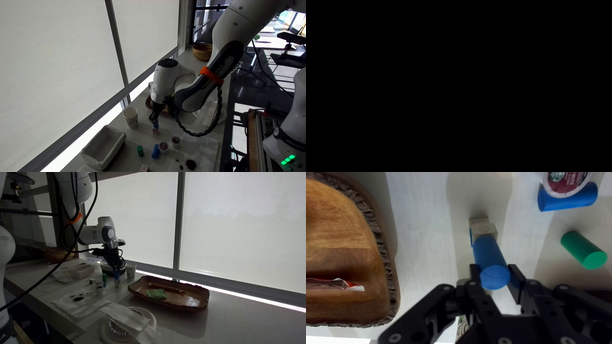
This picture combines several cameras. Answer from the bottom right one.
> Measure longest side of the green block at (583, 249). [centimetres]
6.5
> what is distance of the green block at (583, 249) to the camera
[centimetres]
22.7
